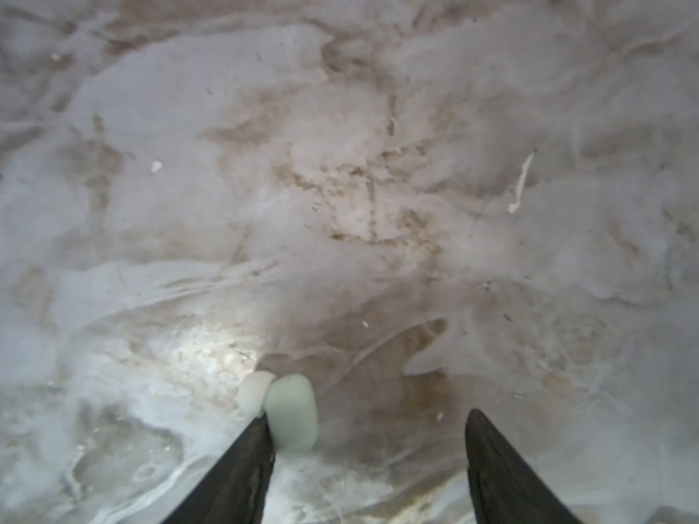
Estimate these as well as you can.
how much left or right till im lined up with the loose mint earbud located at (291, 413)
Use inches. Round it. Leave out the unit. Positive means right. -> -1
